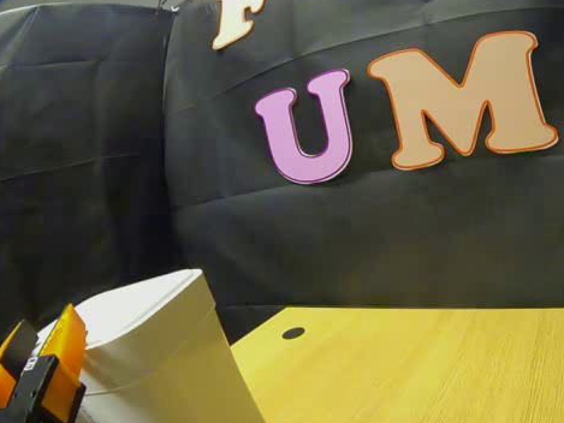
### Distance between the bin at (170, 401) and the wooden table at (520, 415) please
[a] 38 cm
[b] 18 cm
[a]

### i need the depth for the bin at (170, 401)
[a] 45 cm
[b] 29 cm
[b]

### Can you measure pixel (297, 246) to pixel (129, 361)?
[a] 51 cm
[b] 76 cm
[b]

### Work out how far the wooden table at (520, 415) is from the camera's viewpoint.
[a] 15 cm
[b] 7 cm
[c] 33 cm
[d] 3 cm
[c]

